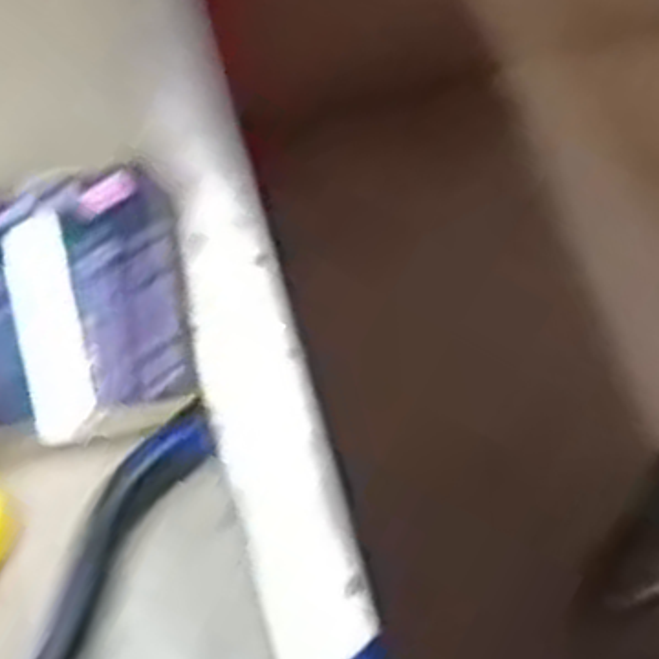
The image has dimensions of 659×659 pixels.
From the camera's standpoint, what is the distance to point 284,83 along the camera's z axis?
46.19 inches

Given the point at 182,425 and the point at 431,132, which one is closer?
the point at 182,425

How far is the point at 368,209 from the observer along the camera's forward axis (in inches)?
45.83

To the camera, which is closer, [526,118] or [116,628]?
[116,628]

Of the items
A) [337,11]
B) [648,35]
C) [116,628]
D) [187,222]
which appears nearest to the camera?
[116,628]

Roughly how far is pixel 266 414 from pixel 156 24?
0.420 ft

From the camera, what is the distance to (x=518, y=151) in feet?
3.776

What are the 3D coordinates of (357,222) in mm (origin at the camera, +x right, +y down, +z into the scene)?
(23, -88, 1165)

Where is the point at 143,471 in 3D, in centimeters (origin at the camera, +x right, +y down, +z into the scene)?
(-4.9, 3.7, 37.5)

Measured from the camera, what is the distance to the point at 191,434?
377mm

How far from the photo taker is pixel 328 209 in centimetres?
117.0

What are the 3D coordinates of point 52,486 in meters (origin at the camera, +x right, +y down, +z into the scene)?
(-0.073, 0.041, 0.375)

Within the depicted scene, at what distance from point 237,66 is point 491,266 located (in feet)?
0.876

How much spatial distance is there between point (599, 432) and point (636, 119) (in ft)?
0.805

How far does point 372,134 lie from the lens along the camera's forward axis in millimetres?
1169

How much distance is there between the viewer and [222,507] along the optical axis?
0.372 m

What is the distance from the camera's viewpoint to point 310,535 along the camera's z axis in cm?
36.9

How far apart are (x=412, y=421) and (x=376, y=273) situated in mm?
123

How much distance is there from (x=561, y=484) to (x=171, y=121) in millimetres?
775

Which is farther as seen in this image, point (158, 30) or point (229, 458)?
point (158, 30)

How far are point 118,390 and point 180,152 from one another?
7.3 centimetres

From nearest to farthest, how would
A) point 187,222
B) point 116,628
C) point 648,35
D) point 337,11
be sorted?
point 116,628, point 187,222, point 648,35, point 337,11

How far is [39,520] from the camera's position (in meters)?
0.373
